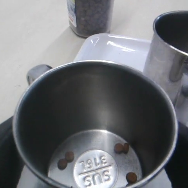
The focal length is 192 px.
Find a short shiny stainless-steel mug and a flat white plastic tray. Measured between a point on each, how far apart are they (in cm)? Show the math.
Short shiny stainless-steel mug: pixel (95, 118), depth: about 10.7 cm
Flat white plastic tray: pixel (118, 44), depth: about 28.3 cm
Gap across the image: about 8.4 cm
Depth gap = 28.3 - 10.7 = 17.6 cm
Total distance = sqrt(gap across the image^2 + depth gap^2) = sqrt(8.4^2 + 17.6^2) = 19.5 cm
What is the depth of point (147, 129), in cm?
10.9
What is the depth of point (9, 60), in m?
0.238
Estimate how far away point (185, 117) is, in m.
0.155
